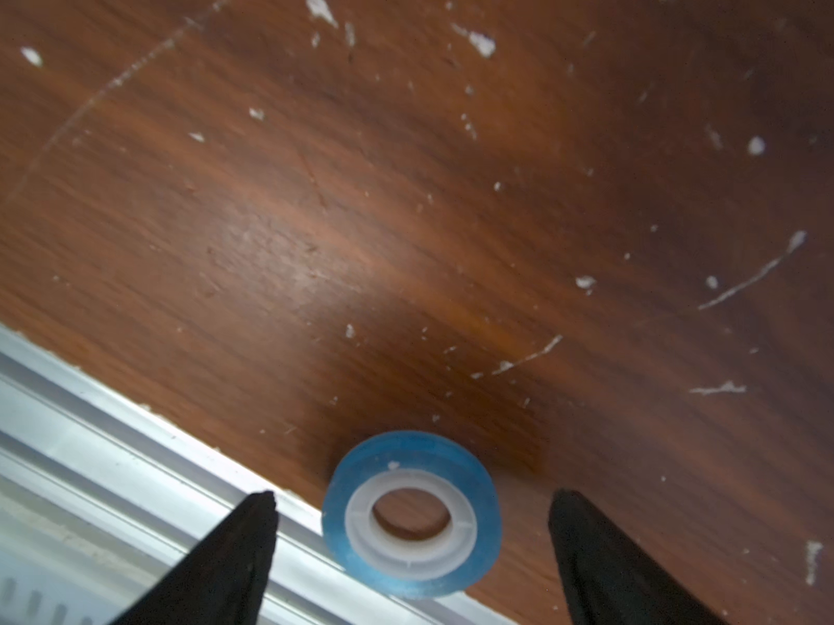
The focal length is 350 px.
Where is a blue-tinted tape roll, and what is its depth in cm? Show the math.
Position in the image: (416, 450)
Endpoints: (322, 514), (499, 514)
Size in pixels = 499 - 322 = 177 px
Physical size: about 5.3 cm
Depth = focal length * physical size / size in pixels = 350 * 5.3 / 177 = 10.5 cm
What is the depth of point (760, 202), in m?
0.084
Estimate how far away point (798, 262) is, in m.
0.087
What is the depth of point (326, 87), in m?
0.085
